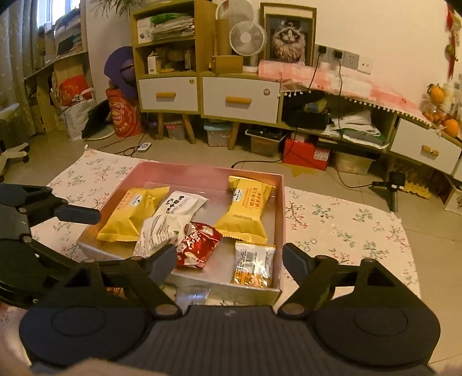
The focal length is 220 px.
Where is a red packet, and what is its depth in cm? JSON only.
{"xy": [195, 250], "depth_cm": 24.5}
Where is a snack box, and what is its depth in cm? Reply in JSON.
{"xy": [206, 180], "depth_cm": 37.2}
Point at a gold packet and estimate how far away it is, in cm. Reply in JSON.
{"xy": [241, 222], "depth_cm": 27.4}
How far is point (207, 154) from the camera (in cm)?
111.8
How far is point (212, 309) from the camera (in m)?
0.056
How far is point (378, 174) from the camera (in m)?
0.965
